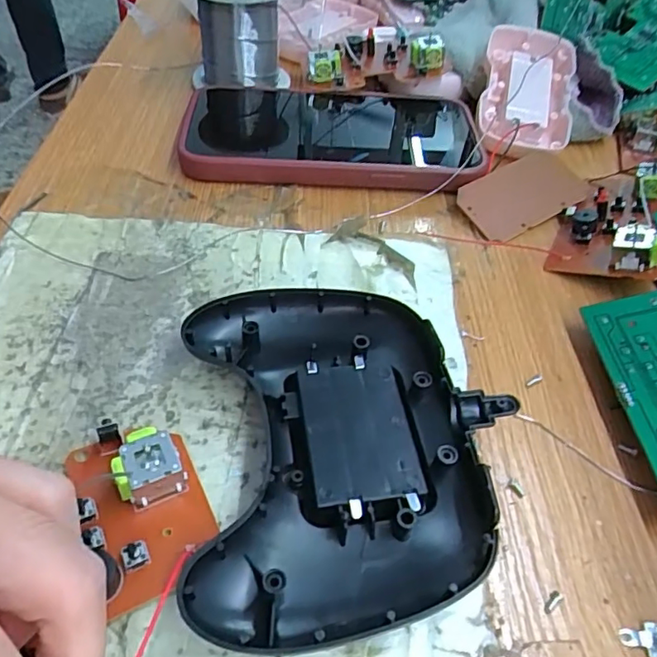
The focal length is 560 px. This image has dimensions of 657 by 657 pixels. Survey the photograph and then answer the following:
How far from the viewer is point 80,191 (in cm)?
28.4

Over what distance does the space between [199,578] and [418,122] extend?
1.022 feet

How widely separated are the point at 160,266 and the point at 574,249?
19.8 centimetres

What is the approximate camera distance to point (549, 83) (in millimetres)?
340

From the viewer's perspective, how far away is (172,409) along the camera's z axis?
0.20m

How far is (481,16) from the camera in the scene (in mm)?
393

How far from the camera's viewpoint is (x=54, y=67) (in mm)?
1746

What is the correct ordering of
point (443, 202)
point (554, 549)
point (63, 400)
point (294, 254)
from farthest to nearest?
point (443, 202) > point (294, 254) > point (63, 400) > point (554, 549)

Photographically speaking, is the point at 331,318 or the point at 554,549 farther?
the point at 331,318

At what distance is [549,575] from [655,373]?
0.09 m

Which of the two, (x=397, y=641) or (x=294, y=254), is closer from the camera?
(x=397, y=641)

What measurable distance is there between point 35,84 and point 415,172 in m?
1.97

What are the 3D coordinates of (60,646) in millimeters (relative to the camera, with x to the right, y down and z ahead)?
(-55, 65, 114)

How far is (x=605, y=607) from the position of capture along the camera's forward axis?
0.549 ft

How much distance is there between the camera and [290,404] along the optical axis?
0.631 feet

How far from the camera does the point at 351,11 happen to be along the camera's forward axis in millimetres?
435

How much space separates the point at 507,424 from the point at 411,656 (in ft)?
0.29

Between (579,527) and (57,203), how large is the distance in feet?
0.88

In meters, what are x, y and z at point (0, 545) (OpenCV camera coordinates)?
(-0.066, 0.043, 0.111)

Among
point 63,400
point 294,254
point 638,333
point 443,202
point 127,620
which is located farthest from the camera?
point 443,202

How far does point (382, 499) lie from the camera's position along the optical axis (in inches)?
6.67

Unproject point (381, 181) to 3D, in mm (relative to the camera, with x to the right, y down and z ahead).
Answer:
(28, -78, 294)

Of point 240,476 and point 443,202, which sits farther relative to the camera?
point 443,202
